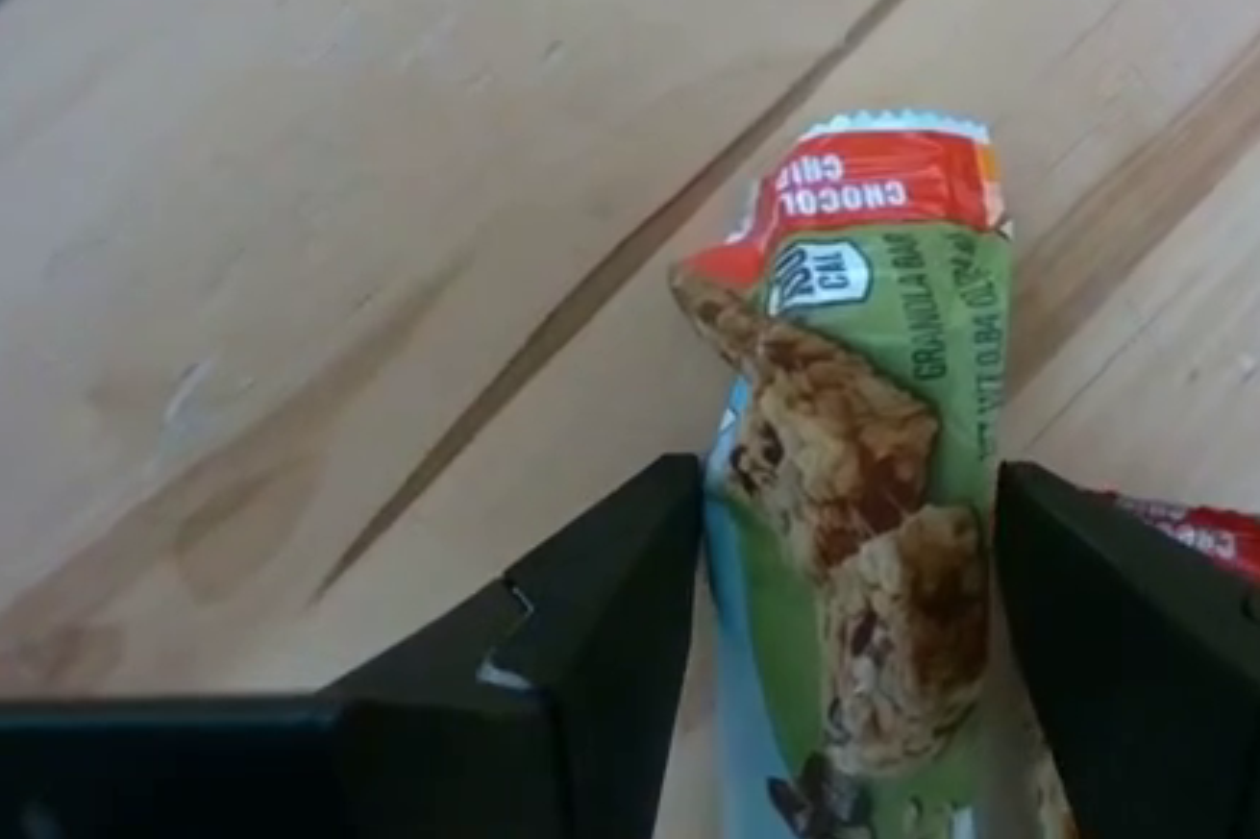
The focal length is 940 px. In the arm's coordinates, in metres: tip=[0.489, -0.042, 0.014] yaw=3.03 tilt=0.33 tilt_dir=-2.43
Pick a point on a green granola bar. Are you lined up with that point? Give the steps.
Green granola bar: at (860, 488)
Spot straight below the gripper: (846, 500)
Error right in the image: about -0.004 m
Error up in the image: about 0.007 m
Image right, in the arm's axes = (cos(yaw), sin(yaw)) = (cos(3.03), sin(3.03)) = (-0.994, 0.111)
Image up, in the arm's axes = (-sin(yaw), cos(yaw)) = (-0.111, -0.994)
Move = error right * image right + error up * image up = -0.004 * (-0.994, 0.111) + 0.007 * (-0.111, -0.994) = (0.003, -0.007) m
New position = tip + move = (0.489, -0.042) + (0.003, -0.007) = (0.492, -0.049) m
Length of the move = sqrt(0.003^2 + (-0.007)^2) = 0.008 m
Lined up (within 0.02 m)? 0.008 < 0.02, so yes
